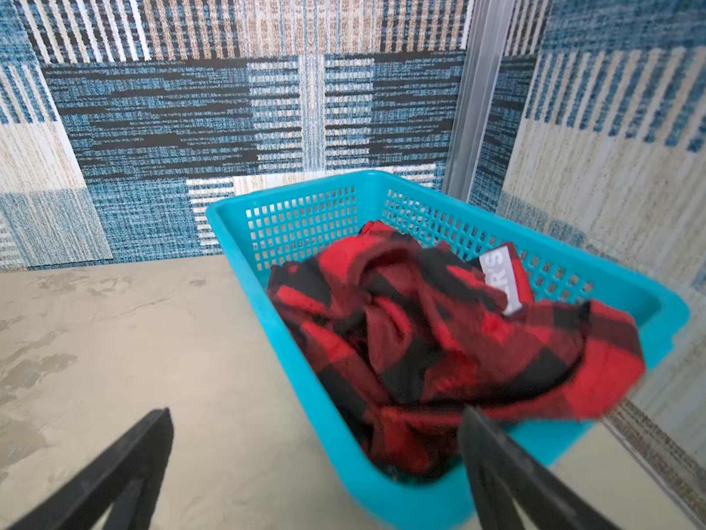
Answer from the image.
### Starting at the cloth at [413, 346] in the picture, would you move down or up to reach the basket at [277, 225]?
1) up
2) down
1

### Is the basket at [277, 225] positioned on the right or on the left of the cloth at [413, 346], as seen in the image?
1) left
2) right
1

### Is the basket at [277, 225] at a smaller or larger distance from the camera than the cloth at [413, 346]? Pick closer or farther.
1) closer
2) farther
2

